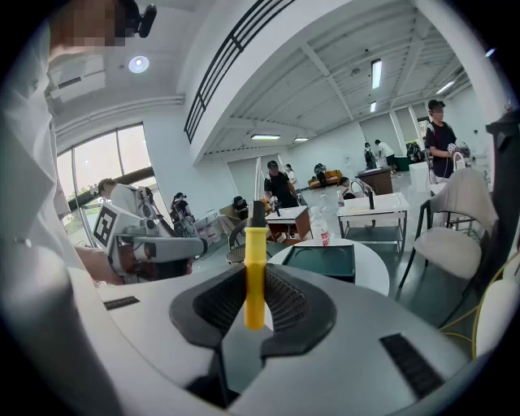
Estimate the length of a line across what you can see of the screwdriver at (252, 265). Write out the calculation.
Actual size ≈ 1.7 cm
Edge pixels: (245, 265), (265, 265)
Apparent size = 265 - 245 = 20 px
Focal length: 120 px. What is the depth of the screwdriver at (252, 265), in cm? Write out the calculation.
Distance = focal length · actual size / apparent size = 120 · 1.7 / 20 = 10.2 cm
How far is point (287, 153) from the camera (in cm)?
568.1
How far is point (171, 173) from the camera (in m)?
3.076
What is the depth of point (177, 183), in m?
3.177
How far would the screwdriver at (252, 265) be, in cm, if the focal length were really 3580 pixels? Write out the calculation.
Distance = focal length · actual size / apparent size = 3580 · 1.7 / 20 = 304.3 cm
